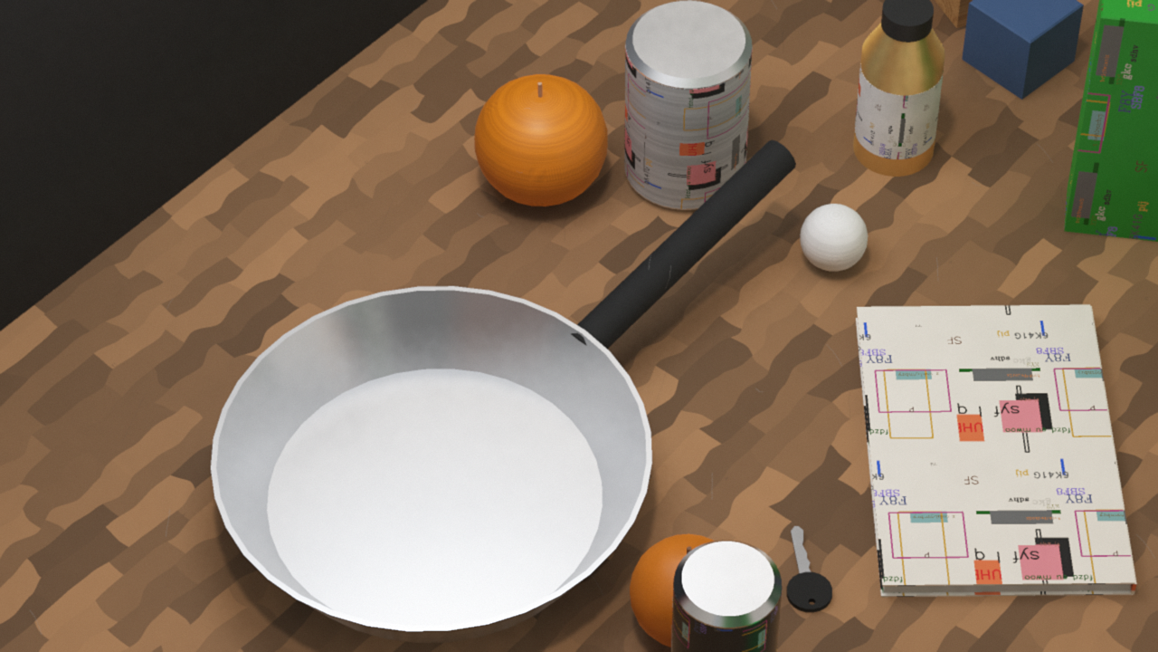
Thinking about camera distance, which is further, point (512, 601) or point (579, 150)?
point (579, 150)

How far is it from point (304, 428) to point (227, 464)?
71 mm

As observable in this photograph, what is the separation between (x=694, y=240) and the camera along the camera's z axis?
1700 millimetres

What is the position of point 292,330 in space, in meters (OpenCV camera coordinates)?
(-0.161, 0.003, 1.675)

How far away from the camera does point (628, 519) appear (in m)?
1.587

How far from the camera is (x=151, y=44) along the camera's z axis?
6.028 ft

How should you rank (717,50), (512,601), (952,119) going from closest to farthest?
(512,601) → (717,50) → (952,119)

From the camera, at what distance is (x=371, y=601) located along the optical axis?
1601 mm

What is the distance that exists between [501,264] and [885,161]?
24.4 cm

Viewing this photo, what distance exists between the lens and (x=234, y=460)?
1.631 m

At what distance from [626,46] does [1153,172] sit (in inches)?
12.45

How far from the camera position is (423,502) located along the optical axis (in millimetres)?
1646

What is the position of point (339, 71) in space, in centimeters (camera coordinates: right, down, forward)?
(-15.1, -16.0, 187.7)

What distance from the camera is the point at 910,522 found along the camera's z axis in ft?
5.335

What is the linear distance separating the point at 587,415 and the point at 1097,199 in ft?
1.107

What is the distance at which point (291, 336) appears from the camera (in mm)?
1673
